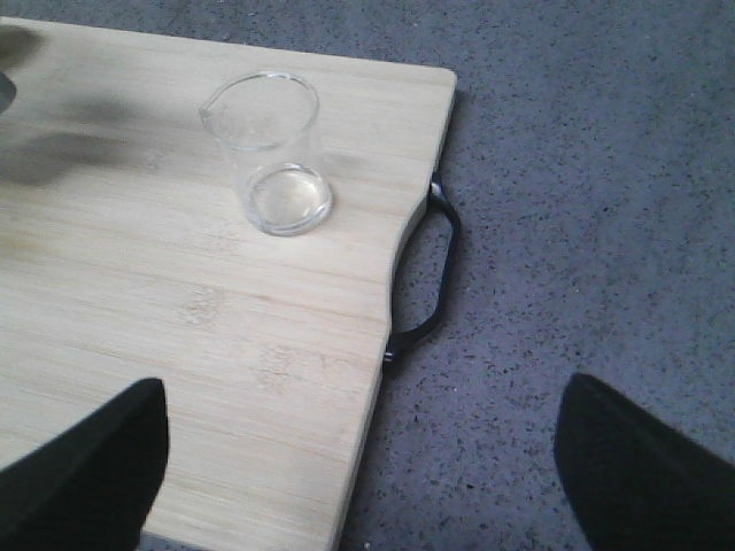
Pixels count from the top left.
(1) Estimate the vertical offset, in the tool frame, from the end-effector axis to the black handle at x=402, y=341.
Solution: down: 1.7 inches
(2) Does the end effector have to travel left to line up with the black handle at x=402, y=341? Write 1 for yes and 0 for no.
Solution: 0
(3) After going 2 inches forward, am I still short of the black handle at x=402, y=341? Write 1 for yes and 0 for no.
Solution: 1
